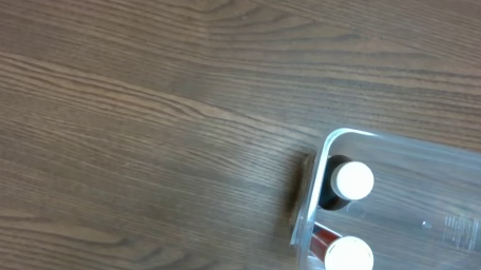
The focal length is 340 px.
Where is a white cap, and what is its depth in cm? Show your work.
Pixel: (349, 257)
Opposite edges: (324, 261), (372, 261)
Apparent size = 372 - 324 = 48 px
Physical size: about 3.5 cm
Distance = focal length * physical size / apparent size = 340 * 3.5 / 48 = 24.8 cm
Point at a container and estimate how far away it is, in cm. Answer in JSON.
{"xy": [453, 222], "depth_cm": 38.6}
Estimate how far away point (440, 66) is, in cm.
38.9
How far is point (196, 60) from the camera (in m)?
0.371
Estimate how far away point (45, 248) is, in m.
0.357
